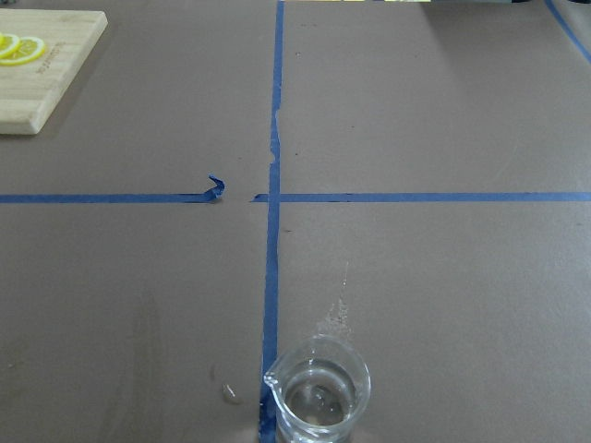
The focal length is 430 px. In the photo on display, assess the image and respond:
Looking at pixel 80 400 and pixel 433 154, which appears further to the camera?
pixel 433 154

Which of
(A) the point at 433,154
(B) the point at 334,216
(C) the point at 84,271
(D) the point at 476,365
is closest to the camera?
(D) the point at 476,365

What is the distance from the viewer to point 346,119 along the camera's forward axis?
17.83 inches

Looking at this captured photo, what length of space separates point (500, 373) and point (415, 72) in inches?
14.42

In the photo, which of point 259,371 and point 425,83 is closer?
point 259,371

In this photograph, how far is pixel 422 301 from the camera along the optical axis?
0.31 m

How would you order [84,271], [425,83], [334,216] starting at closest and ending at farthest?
[84,271] < [334,216] < [425,83]

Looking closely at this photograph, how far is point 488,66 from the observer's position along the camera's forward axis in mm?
528

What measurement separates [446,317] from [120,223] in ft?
0.87

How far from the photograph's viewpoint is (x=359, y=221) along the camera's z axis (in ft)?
1.19

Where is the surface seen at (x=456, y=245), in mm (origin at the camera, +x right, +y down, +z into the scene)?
(130, 20, 348)

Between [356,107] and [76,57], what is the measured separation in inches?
12.92

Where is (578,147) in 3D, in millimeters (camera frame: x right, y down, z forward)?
(286, -74, 432)

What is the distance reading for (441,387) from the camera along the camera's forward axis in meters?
0.27

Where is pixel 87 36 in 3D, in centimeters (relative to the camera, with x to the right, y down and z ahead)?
(-25.7, -22.6, 52.3)

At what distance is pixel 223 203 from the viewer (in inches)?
14.63

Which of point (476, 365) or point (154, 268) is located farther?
point (154, 268)

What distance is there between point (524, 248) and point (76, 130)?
0.43 m

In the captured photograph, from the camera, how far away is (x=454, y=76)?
0.51 m

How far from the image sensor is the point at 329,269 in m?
0.33

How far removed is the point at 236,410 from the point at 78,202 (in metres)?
0.23

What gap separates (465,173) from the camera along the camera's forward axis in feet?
1.32

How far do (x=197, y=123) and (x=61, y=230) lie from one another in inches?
6.68
